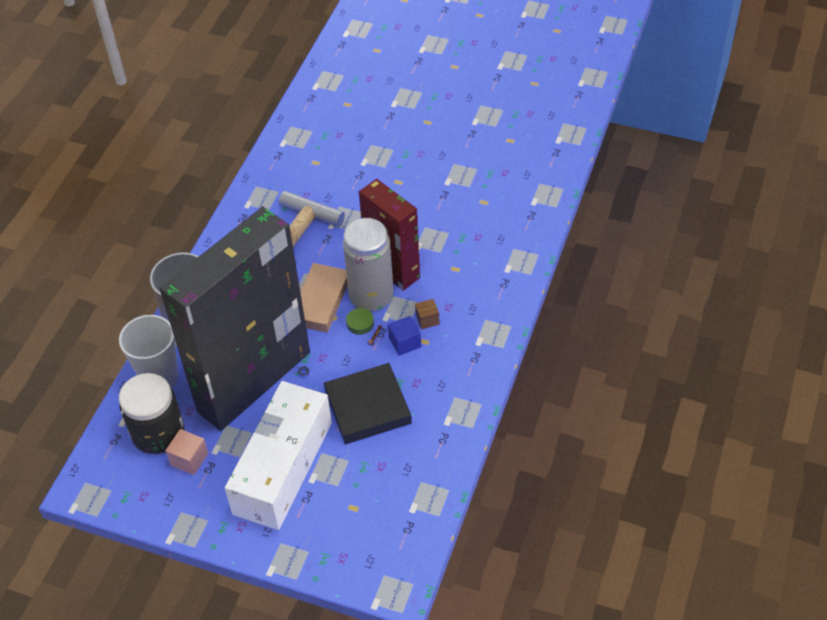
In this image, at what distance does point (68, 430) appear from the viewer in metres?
2.697

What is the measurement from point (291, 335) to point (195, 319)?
0.236m

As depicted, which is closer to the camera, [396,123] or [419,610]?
[419,610]

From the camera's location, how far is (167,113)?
3282mm

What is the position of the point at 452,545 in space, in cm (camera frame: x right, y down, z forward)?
(5.4, 32.3, 175.2)

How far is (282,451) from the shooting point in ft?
5.731

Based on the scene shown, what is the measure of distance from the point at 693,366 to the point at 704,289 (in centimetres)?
21.6

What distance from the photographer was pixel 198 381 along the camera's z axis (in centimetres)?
178.0

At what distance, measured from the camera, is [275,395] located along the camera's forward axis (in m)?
1.804

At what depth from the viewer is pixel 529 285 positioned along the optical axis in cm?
200.7

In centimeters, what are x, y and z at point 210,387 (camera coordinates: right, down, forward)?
(-28.1, 10.7, 177.2)

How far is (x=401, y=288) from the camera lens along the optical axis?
2.005 meters

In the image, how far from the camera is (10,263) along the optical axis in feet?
9.806

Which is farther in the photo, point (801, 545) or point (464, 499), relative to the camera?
point (801, 545)

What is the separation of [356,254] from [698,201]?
1392 millimetres

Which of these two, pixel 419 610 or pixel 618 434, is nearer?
pixel 419 610

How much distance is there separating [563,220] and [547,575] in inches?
29.74
